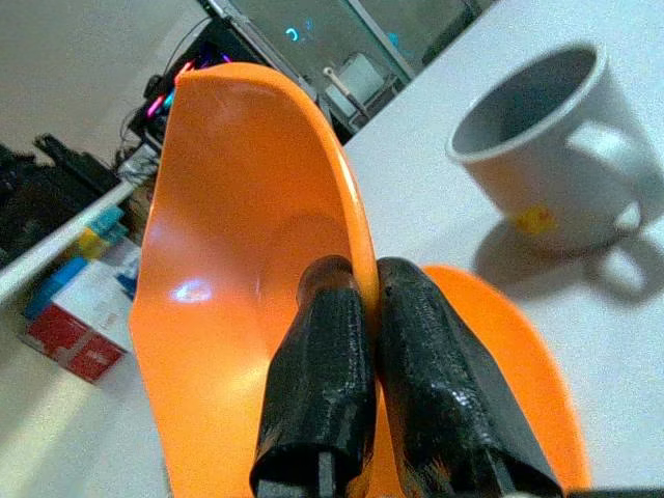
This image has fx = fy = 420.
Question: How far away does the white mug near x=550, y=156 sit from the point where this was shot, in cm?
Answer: It's 18.0 centimetres away.

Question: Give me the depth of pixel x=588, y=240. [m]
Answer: Pixel x=588, y=240 sits about 0.203 metres away.

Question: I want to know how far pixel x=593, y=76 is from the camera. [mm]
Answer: Looks like 169 millimetres.

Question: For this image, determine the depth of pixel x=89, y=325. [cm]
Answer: Depth: 91.0 centimetres.

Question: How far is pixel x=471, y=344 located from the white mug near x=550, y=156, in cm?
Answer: Looks like 14.5 centimetres.

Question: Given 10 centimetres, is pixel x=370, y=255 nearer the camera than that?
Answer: Yes

